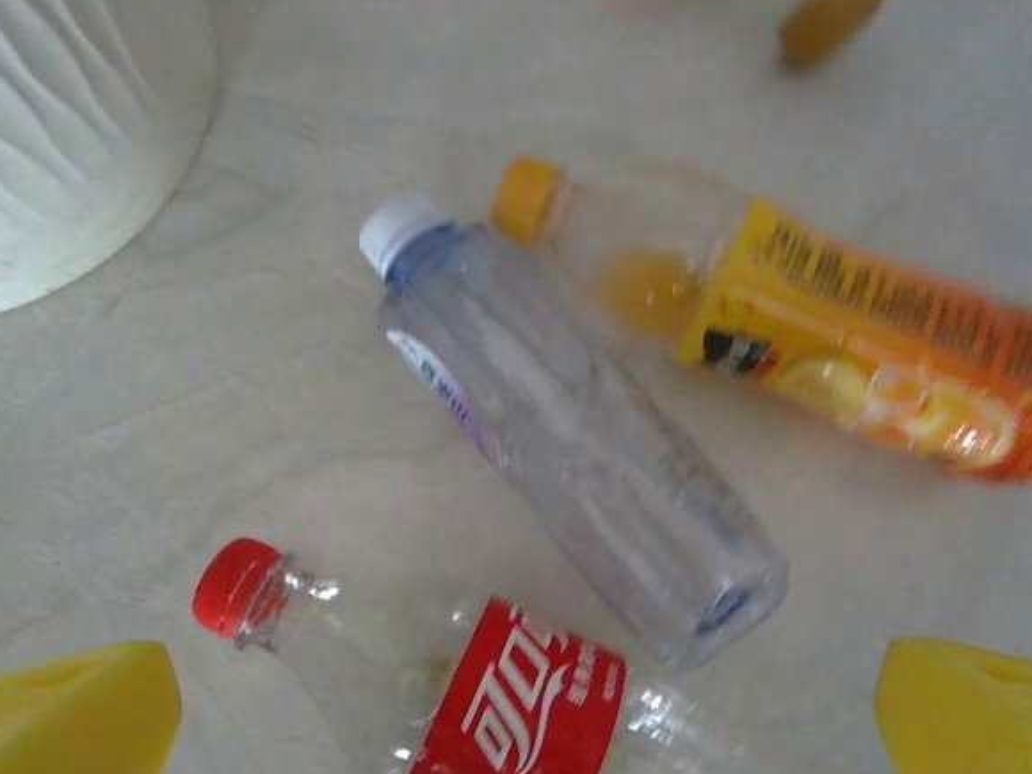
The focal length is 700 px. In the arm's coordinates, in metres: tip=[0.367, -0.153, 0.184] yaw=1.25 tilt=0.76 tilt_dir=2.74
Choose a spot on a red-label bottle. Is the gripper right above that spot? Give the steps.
Red-label bottle: at (504, 721)
Where the gripper would land: (496, 655)
Error right in the image ~ 0.003 m
Error up in the image ~ -0.017 m
Image right, in the arm's axes = (cos(yaw), sin(yaw)) = (cos(1.25), sin(1.25)) = (0.315, 0.949)
Image up, in the arm's axes = (-sin(yaw), cos(yaw)) = (-0.949, 0.315)
Move = error right * image right + error up * image up = 0.003 * (0.315, 0.949) + (-0.017) * (-0.949, 0.315) = (0.017, -0.003) m
Goal = tip + move = (0.367, -0.153) + (0.017, -0.003) = (0.384, -0.156) m
Length of the move = sqrt(0.017**2 + (-0.003)**2) = 0.017 m
Lined up (within 0.02 m)? 0.017 < 0.02, so yes
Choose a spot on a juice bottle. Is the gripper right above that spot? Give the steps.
Juice bottle: at (869, 340)
Where the gripper would land: (496, 655)
Error right in the image ~ 0.116 m
Error up in the image ~ 0.091 m
Image right, in the arm's axes = (cos(yaw), sin(yaw)) = (cos(1.25), sin(1.25)) = (0.315, 0.949)
Image up, in the arm's axes = (-sin(yaw), cos(yaw)) = (-0.949, 0.315)
Move = error right * image right + error up * image up = 0.116 * (0.315, 0.949) + 0.091 * (-0.949, 0.315) = (-0.050, 0.139) m
Goal = tip + move = (0.367, -0.153) + (-0.050, 0.139) = (0.317, -0.014) m
Length of the move = sqrt((-0.050)**2 + 0.139**2) = 0.148 m
Lined up (within 0.02 m)? 0.148 >= 0.02, so no
